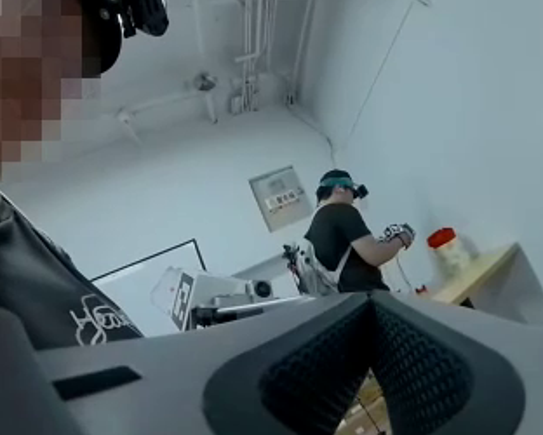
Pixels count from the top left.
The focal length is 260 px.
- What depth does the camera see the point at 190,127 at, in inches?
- 84.0 inches
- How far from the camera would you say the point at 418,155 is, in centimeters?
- 120.7 centimeters
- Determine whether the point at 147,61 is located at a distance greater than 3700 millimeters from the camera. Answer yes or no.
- no
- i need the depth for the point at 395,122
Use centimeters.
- 125.6 centimeters
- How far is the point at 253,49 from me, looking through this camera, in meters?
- 1.637 meters
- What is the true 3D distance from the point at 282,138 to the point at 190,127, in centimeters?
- 76.1 centimeters
